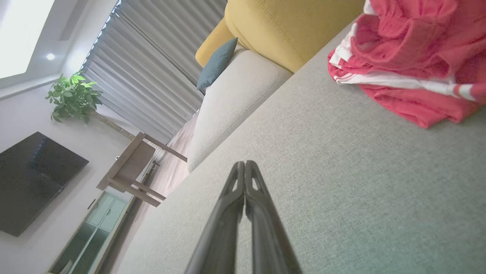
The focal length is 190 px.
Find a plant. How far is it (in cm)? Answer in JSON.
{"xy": [72, 95], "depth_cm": 281.6}
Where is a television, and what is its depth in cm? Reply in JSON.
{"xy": [33, 178], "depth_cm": 204.1}
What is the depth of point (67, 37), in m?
2.946
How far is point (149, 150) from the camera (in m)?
1.286
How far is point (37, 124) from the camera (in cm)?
249.0
